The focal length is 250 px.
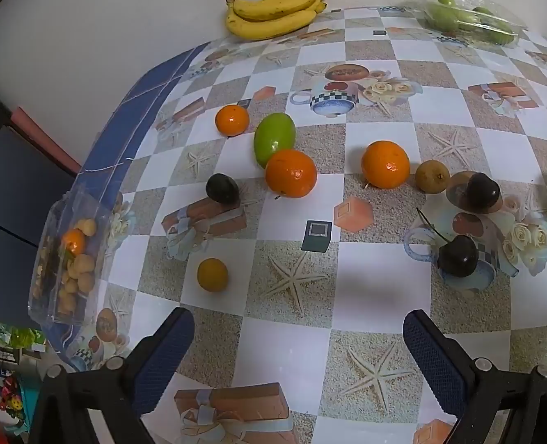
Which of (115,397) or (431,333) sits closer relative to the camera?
(115,397)

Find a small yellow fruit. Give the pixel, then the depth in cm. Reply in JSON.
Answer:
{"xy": [212, 274], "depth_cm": 18.5}

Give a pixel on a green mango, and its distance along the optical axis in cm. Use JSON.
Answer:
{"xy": [274, 138], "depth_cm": 20.7}

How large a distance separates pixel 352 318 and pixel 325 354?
3.1cm

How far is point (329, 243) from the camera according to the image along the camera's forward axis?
0.180 metres

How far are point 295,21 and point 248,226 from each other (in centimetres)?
39.0

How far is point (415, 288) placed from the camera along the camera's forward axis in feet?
0.473

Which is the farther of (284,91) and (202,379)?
(284,91)

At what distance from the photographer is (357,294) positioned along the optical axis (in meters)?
0.158

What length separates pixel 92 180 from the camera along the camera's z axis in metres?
0.396

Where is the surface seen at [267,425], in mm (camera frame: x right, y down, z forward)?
(-8, 141, 134)

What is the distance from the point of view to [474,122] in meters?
0.175

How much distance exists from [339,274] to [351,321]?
0.034 m

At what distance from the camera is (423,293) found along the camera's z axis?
14.1cm

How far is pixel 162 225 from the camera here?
255 millimetres

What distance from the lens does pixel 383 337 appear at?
0.458ft

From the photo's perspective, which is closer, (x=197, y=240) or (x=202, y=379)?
(x=202, y=379)

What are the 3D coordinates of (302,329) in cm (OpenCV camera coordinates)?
(1.9, 7.4, 16.1)

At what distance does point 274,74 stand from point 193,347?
1.093 ft
